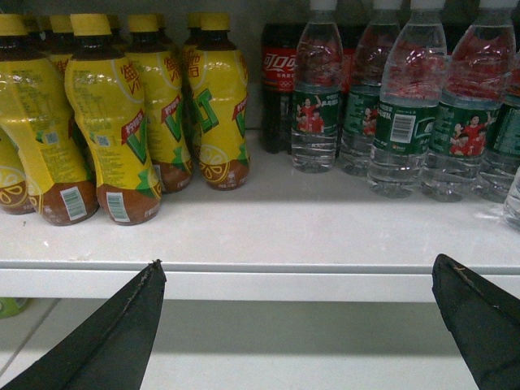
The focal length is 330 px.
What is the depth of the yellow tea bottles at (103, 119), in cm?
29.6
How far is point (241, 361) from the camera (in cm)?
48.8
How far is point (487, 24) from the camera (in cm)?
31.9
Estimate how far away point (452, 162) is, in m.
0.38
